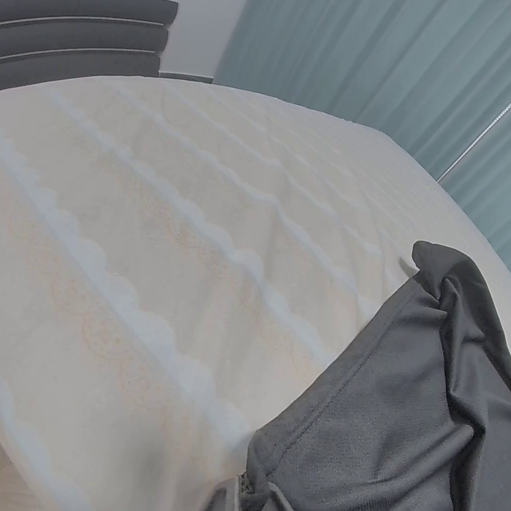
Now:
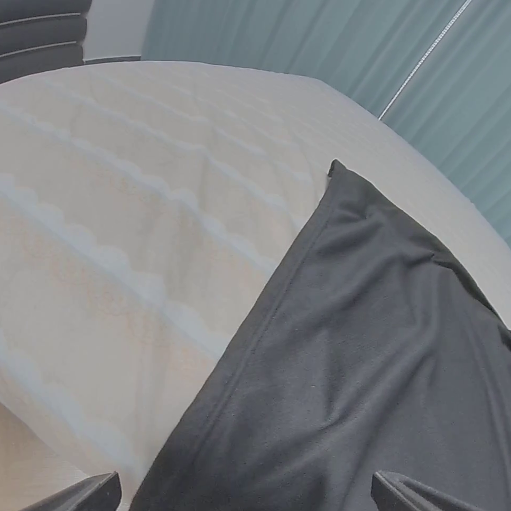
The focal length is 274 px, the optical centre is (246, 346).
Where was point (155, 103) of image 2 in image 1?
[228, 136]
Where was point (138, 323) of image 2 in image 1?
[175, 423]
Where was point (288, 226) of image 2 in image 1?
[354, 312]
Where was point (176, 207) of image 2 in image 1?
[238, 273]
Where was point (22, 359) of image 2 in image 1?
[31, 436]
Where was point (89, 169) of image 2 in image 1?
[146, 204]
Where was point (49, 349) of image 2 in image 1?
[64, 434]
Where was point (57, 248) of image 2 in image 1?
[91, 303]
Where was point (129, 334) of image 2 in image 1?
[162, 437]
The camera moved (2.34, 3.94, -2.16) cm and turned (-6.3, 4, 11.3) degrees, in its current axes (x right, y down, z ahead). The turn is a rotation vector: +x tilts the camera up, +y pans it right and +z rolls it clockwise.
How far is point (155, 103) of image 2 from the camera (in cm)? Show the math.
Match in image 1: (228, 136)
Lens distortion: too large to triangulate
Depth ≈ 24.7 cm
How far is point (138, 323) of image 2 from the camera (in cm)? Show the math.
Match in image 1: (175, 423)
Lens distortion: small
Corrected for the turn = (175, 423) rotated by (6.3, -4, -11.3) degrees = (170, 407)
Parallax in y = 407 − 323 = 84 px
Pixels from centre = 407 − 346 = 61 px
Depth = (focal length × move down − pixels from centre × move ahead) / parallax = (274 × 3.94 − 61 × (-2.16)) / 84 = (1079.56 − (-131.76)) / 84 = 1211.32 / 84 = 14.4 cm
